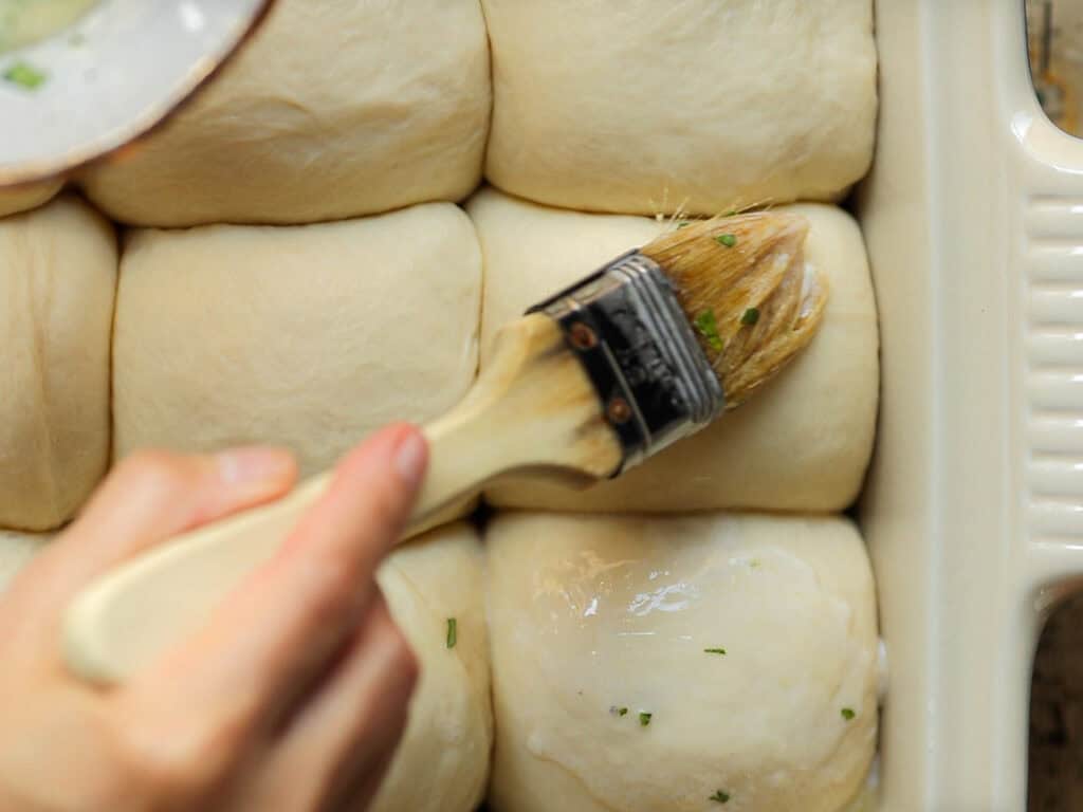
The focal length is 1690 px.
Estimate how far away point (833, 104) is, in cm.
38.6
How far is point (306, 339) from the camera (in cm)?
36.8
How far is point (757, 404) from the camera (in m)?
0.383
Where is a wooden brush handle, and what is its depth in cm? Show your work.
Pixel: (462, 461)
Endpoints: (63, 643), (588, 384)
Span in pixels = √((588 - 63)² + (643 - 384)²) = 585 px
Real span ≈ 10.5 cm
Distance = focal length × real span / span in pixels = 1690 × 10.5 / 585 = 30.3 cm
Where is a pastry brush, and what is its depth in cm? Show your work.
Pixel: (526, 411)
Endpoints: (65, 649), (807, 265)
Span in pixels = √((807 - 65)² + (649 - 265)²) = 835 px
Real span ≈ 16.3 cm
Distance = focal length × real span / span in pixels = 1690 × 16.3 / 835 = 33.0 cm
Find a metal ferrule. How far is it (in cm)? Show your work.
Pixel: (638, 355)
Endpoints: (597, 271), (679, 438)
Span in pixels = √((679 - 597)² + (438 - 271)²) = 186 px
Real span ≈ 3.7 cm
Distance = focal length × real span / span in pixels = 1690 × 3.7 / 186 = 33.6 cm
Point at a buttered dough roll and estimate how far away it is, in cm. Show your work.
Pixel: (748, 440)
Endpoints: (484, 258), (870, 453)
Span in pixels = √((870 - 484)² + (453 - 258)²) = 432 px
Real span ≈ 9.9 cm
Distance = focal length × real span / span in pixels = 1690 × 9.9 / 432 = 38.7 cm
